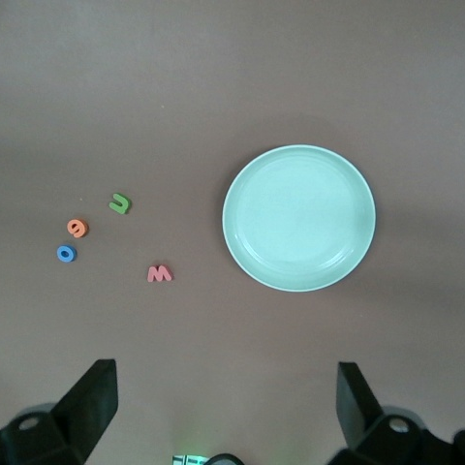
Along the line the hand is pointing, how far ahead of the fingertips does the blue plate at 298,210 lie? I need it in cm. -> 34.8
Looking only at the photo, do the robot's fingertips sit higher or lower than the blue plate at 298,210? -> lower
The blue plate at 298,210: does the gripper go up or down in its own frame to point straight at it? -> up
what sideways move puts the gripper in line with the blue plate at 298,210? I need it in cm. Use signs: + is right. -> 7.3
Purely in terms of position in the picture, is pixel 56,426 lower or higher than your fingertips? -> lower
